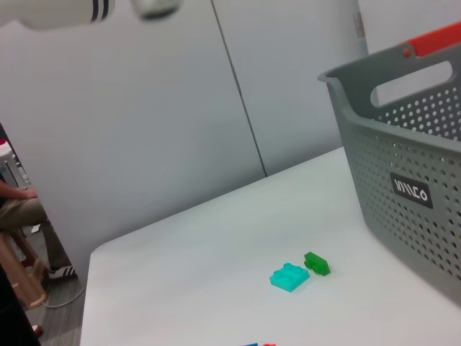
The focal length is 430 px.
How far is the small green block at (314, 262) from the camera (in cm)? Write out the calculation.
True span: about 3.5 cm
Edge pixels: (304, 255), (329, 272)
Apparent span = sqrt((329 - 304)^2 + (272 - 255)^2) = 30 px
Depth = focal length * true span / apparent span = 430 * 3.5 / 30 = 50.2 cm
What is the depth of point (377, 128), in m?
0.375
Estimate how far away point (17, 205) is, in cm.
254.5
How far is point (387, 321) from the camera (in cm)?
38.9
